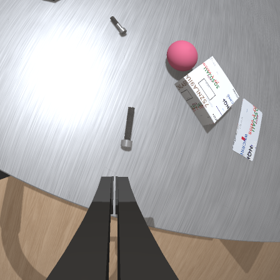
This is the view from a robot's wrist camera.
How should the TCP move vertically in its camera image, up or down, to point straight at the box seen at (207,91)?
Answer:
up
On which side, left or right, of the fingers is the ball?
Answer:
right
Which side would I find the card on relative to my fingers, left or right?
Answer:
right
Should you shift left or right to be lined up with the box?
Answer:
right
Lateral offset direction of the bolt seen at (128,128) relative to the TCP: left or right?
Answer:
right
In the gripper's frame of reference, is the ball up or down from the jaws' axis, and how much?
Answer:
up 2.9 inches
